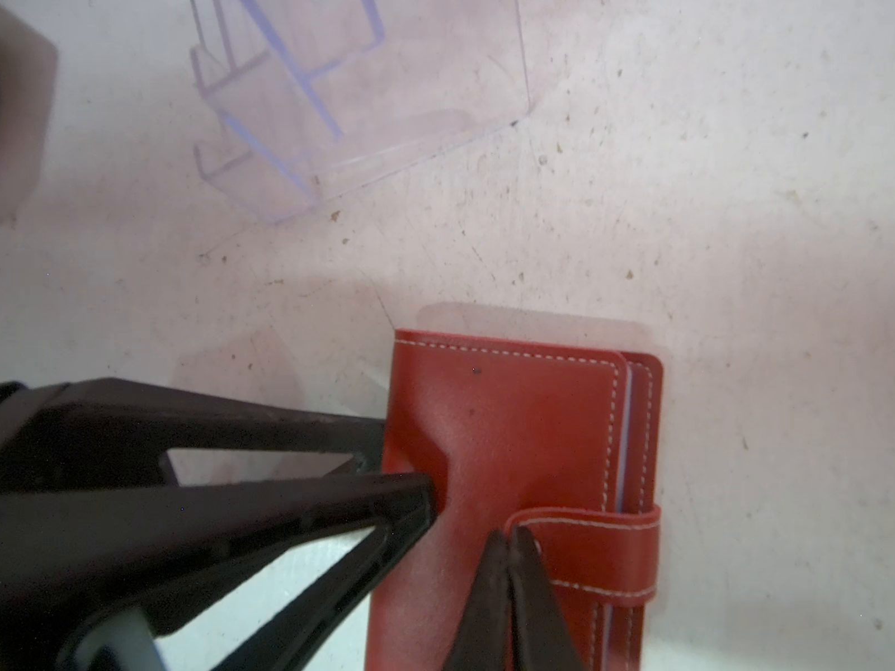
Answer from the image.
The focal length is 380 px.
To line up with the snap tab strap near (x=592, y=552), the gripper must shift right.
